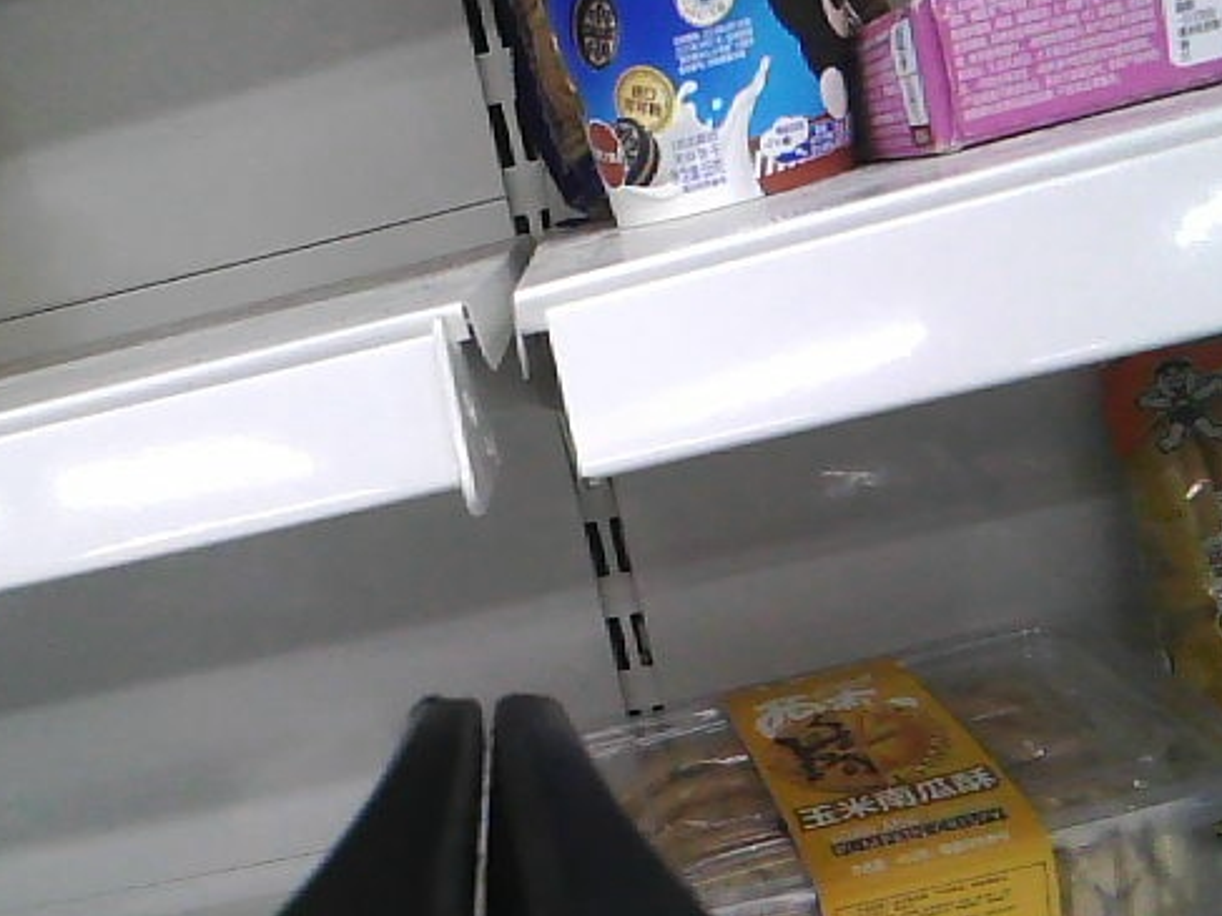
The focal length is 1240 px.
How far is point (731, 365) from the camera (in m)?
0.19
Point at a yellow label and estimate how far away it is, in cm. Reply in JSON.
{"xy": [927, 854], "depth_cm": 37.8}
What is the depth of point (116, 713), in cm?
62.0
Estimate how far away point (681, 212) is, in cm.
31.5
